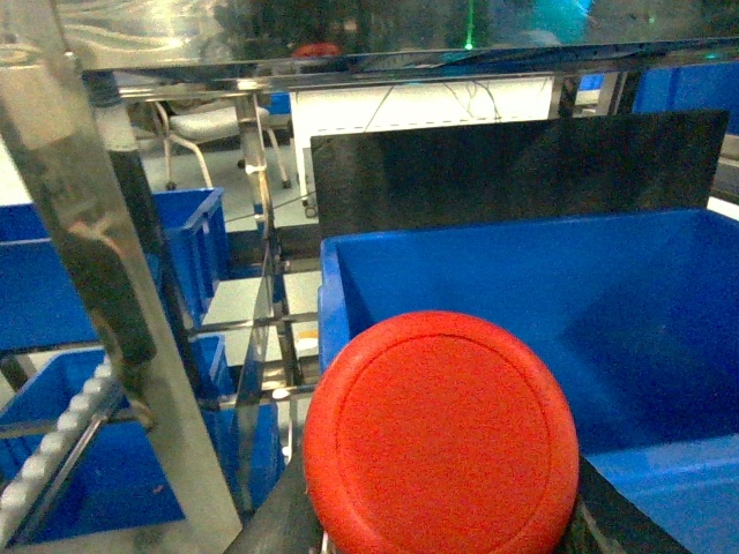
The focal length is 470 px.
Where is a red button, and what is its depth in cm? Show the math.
Location: (441, 443)
Opposite edges: (305, 432), (575, 432)
Size in pixels = 575 - 305 = 270 px
True size: about 3.9 cm
Depth = focal length * true size / size in pixels = 470 * 3.9 / 270 = 6.8 cm
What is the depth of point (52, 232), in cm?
20.7
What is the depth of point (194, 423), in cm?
28.2
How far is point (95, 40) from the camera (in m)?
0.169
